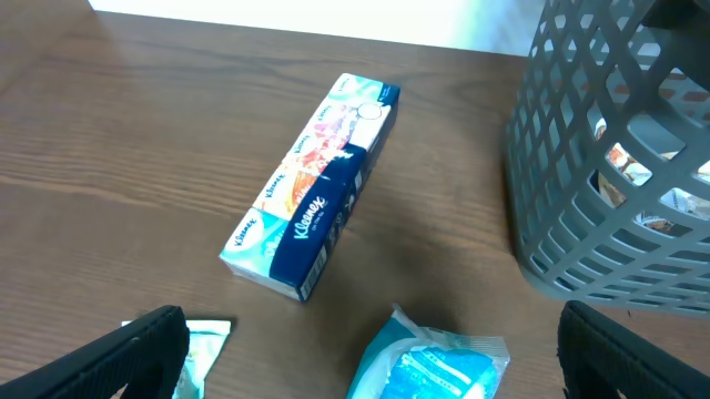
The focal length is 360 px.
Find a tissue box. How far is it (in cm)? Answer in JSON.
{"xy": [282, 242], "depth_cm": 30.5}
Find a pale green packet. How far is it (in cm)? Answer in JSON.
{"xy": [193, 370], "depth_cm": 8.7}
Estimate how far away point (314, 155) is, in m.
0.354
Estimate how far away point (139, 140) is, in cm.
44.0
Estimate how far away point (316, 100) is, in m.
0.484
